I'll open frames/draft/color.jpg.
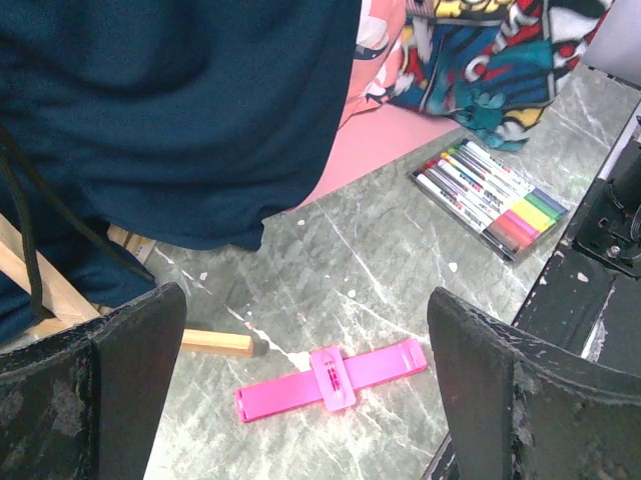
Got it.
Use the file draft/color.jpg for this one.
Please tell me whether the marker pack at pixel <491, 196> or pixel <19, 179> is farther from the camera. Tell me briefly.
The marker pack at pixel <491, 196> sits farther back.
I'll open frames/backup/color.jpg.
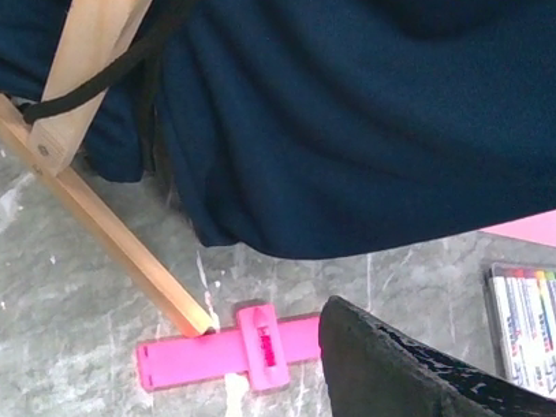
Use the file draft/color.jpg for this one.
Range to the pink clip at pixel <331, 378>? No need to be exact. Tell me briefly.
The camera is 35 centimeters from the pink clip at pixel <331, 378>.
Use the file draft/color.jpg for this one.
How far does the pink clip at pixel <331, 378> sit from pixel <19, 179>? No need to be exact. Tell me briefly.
Straight line: 26 centimeters.
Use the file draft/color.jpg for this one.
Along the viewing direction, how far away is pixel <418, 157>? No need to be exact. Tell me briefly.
Looks like 51 centimeters.
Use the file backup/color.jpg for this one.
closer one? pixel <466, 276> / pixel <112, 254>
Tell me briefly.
Going with pixel <112, 254>.
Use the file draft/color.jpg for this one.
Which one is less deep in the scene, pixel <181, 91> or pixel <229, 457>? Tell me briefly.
Pixel <181, 91> is closer.
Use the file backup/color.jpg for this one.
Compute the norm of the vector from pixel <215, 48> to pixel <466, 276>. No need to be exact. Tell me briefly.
About 31 centimeters, straight-line.
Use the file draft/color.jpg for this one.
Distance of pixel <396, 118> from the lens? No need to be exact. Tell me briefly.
The camera is 55 centimeters from pixel <396, 118>.
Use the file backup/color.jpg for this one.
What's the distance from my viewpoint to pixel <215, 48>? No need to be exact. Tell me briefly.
26 centimeters or so.
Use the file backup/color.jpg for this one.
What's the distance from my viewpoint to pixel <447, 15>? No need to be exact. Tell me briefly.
The depth is 23 centimeters.
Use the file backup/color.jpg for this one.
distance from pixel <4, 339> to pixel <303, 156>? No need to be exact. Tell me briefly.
About 19 centimeters, straight-line.
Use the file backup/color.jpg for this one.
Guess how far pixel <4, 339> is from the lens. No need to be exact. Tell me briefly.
Its depth is about 30 centimeters.
